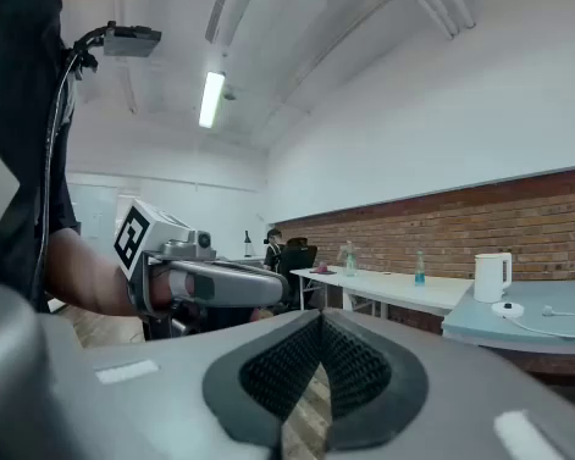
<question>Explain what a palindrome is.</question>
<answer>A palindrome is a word or phrase that reads the same forwards and backwards, such as "level".</answer>
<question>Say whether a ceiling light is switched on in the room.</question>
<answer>Yes, one is lit.</answer>
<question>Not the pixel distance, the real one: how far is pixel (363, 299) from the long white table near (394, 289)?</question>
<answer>0.47 meters</answer>
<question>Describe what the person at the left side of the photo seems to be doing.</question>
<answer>They seem to be operating or demonstrating with a hand-held gripper device fitted with a marker cube.</answer>
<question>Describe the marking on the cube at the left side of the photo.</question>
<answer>It has a black and white square pattern, like a printed tracking marker.</answer>
